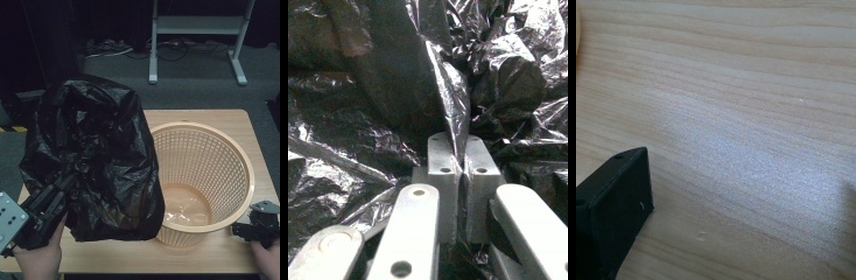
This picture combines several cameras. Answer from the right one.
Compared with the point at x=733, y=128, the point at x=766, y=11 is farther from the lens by 4 cm.
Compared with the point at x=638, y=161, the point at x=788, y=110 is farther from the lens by 4 cm.
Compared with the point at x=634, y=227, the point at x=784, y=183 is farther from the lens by 3 cm.
